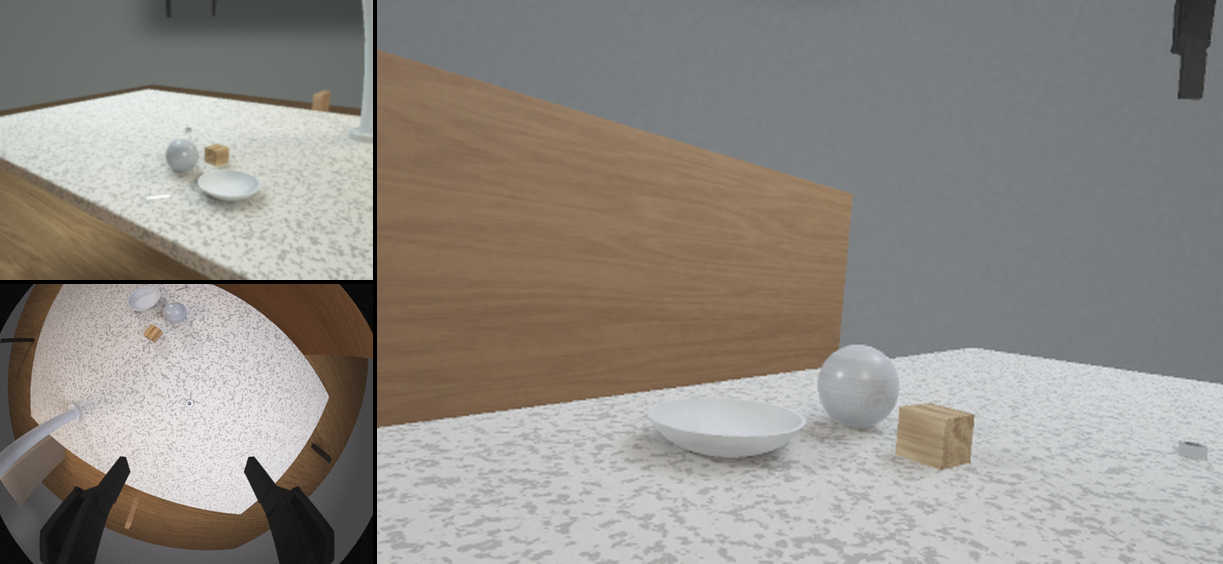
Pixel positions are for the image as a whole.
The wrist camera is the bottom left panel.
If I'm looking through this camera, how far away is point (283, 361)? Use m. About 0.33 meters from the camera.
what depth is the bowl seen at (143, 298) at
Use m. 0.26 meters.
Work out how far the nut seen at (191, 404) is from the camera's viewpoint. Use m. Maybe 0.38 meters.
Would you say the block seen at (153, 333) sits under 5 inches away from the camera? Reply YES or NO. NO
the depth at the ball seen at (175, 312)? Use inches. It's about 9 inches away.
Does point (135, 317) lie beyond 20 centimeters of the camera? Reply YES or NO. YES
